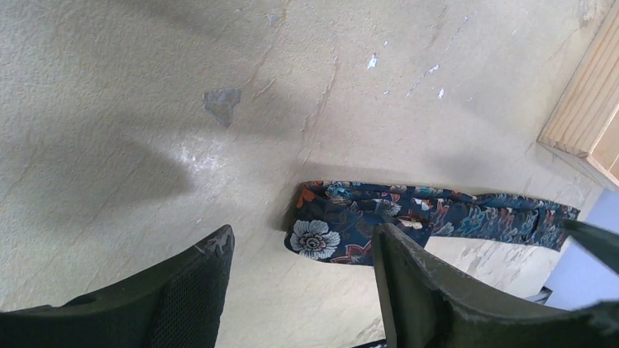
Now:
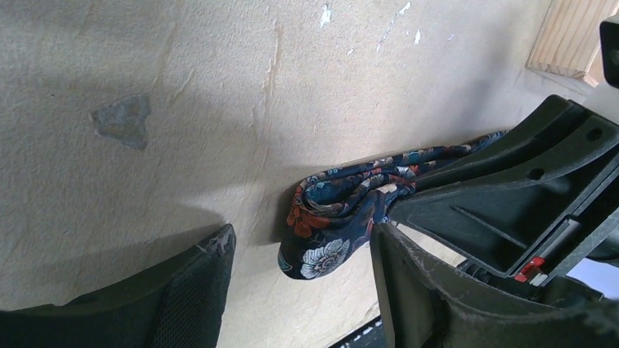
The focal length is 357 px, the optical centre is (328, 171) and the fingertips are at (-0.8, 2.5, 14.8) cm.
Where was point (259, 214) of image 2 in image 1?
[286, 200]
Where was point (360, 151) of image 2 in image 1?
[380, 175]
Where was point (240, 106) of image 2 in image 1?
[298, 113]
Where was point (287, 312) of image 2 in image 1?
[291, 304]
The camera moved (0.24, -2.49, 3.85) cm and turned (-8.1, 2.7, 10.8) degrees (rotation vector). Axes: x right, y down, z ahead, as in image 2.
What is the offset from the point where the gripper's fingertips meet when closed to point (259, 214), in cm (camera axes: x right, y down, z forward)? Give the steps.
Match in image 1: (286, 200)
Lens distortion: small
Corrected for the turn = (286, 200) rotated by (8.1, -2.7, -10.8) degrees = (271, 159)
Shift in y = 159 - 214 = -55 px
Pixels from centre = 159 - 171 = -12 px
Depth = (focal length · move down - pixels from centre · move ahead) / shift = (357 · (-2.49) - (-12) · 3.85) / (-55) = (-888.93 - (-46.2)) / (-55) = -842.73 / (-55) = 15.3 cm
Right of the camera = (x - centre x) · depth / focal length = (259 - 328) · 15.3 / 357 = -3.0 cm
Down from the camera = (y - centre y) · depth / focal length = (214 - 171) · 15.3 / 357 = 1.8 cm
Offset = (right, down, depth) - fingertips = (-3.0, 1.8, 15.3) - (-0.8, 2.5, 14.8) = (-2.2, -0.7, 0.5) cm
Between the fingers? maybe
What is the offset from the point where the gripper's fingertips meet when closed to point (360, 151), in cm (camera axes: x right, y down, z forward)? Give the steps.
Match in image 1: (380, 175)
Lens distortion: small
Corrected for the turn = (380, 175) rotated by (8.1, -2.7, -10.8) degrees = (359, 116)
Shift in y = 116 - 151 = -35 px
Pixels from centre = 116 - 171 = -55 px
Depth = (focal length · move down - pixels from centre · move ahead) / shift = (357 · (-2.49) - (-55) · 3.85) / (-35) = (-888.93 - (-211.75)) / (-35) = -677.18 / (-35) = 19.3 cm
Right of the camera = (x - centre x) · depth / focal length = (360 - 328) · 19.3 / 357 = 1.7 cm
Down from the camera = (y - centre y) · depth / focal length = (151 - 171) · 19.3 / 357 = -1.1 cm
Offset = (right, down, depth) - fingertips = (1.7, -1.1, 19.3) - (-0.8, 2.5, 14.8) = (2.5, -3.6, 4.5) cm
Between the fingers? no
